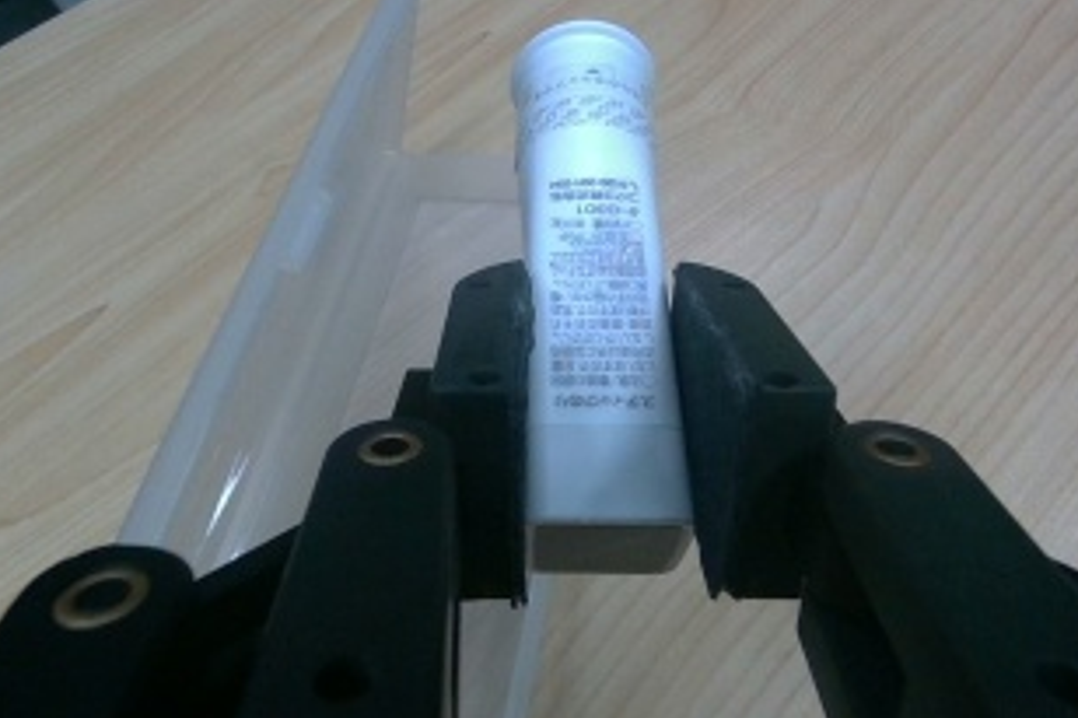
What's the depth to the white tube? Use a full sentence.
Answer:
The white tube lies at roughly 4.2 inches from the camera.
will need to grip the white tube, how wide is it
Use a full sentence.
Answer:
Measured across, the white tube comes to 0.7 inches.
